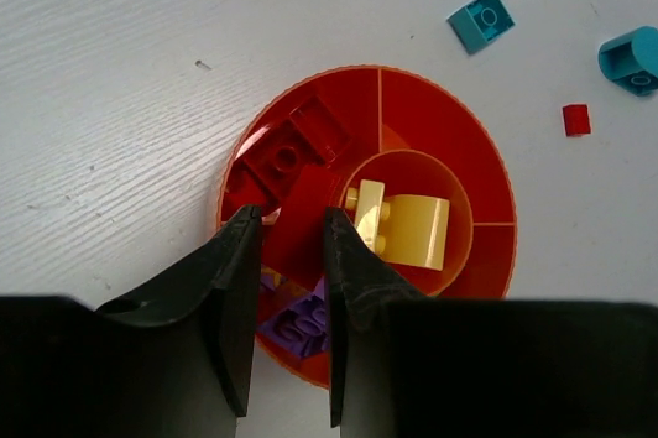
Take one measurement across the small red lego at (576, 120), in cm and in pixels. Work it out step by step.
Actual size ≈ 2.4 cm
Endpoints: (574, 105), (579, 135)
Apparent size = sqrt((579 - 574)^2 + (135 - 105)^2) = 30 px
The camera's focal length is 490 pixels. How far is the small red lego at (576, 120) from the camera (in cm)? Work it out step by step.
Depth = focal length * actual size / apparent size = 490 * 2.4 / 30 = 39.2 cm
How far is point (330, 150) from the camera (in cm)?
22.5
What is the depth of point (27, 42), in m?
0.274
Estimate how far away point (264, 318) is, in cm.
20.2
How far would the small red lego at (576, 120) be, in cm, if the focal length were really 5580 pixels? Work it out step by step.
Depth = focal length * actual size / apparent size = 5580 * 2.4 / 30 = 446.4 cm
